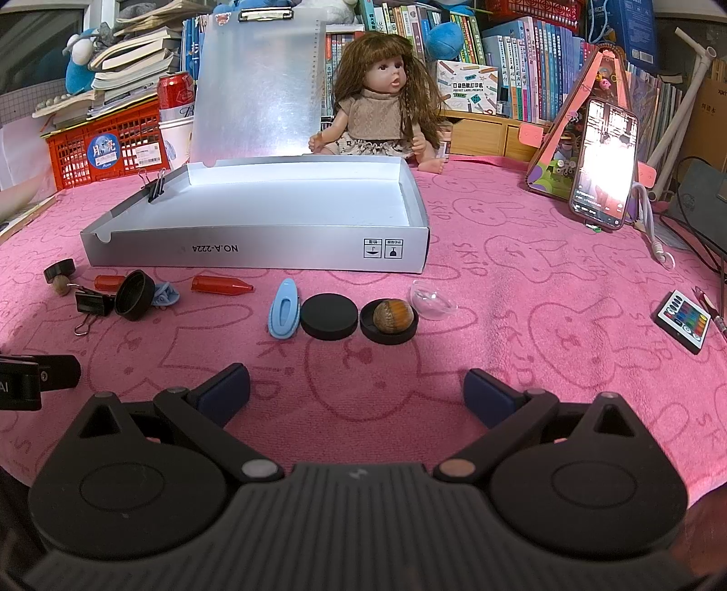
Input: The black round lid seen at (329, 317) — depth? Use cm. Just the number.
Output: 19.1
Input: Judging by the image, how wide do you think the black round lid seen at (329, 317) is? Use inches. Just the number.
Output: 1.3
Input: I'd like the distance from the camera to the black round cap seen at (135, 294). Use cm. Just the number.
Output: 19.3
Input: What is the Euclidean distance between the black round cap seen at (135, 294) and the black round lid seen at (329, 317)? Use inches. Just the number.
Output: 5.3
